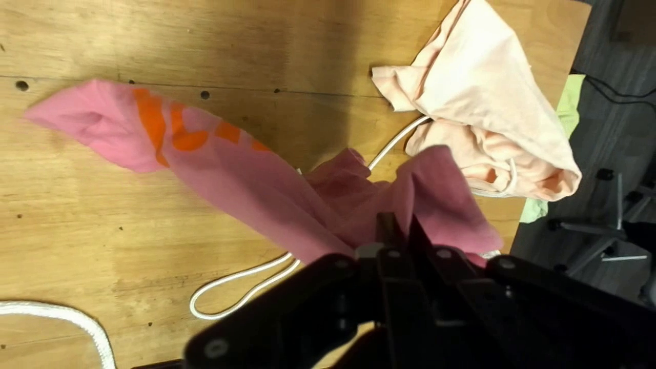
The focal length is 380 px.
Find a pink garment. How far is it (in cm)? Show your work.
Location: (465, 83)
Endpoints: (432, 36), (512, 195)
Apparent span = √((512 - 432)² + (195 - 36)²) = 178 px
True span ≈ 23.0 cm
Distance = focal length · true span / apparent span = 380 · 23.0 / 178 = 49.1 cm
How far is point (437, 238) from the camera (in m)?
0.174
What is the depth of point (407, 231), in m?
0.154
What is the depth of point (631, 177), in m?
2.446
